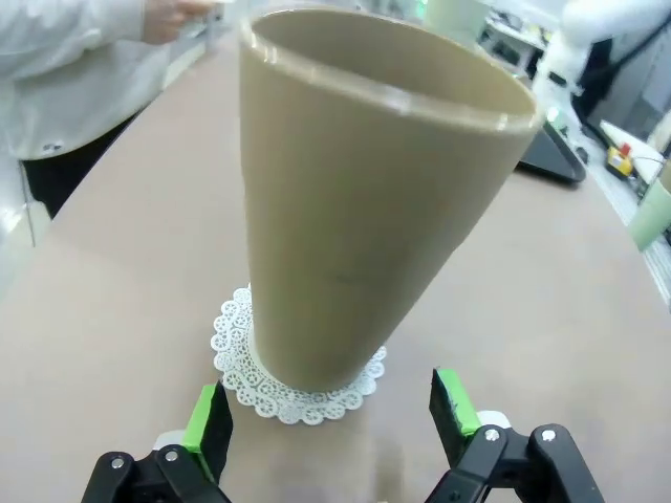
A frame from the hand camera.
Query: Measure the straight-line distance from the cup located at (367,200) to pixel (95,127).
Result: around 20.9 inches
Query: Measure the straight-line distance from pixel (96,433) to pixel (38,220).
Result: around 61.4 inches
Query: Measure the straight-line distance from pixel (402,362) to pixel (474,85).
Result: around 6.1 inches
Query: Measure the straight-line distance from pixel (359,250) to pixel (282,224).
Result: around 0.9 inches
Query: Pixel (402,362) and the cup located at (367,200): which one is nearer to the camera?
Result: the cup located at (367,200)
Query: distance camera pixel (96,433)
Result: around 5.9 inches
